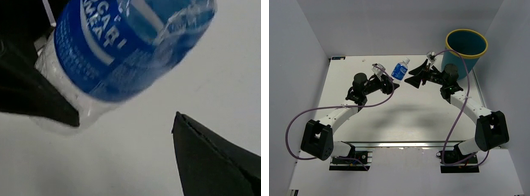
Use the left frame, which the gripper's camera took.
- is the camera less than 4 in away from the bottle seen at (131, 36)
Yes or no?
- No
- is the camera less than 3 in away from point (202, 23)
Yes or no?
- No
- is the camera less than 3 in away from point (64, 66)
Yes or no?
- No
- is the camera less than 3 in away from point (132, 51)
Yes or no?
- No
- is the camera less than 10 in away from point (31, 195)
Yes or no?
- No
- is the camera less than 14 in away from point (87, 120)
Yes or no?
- Yes
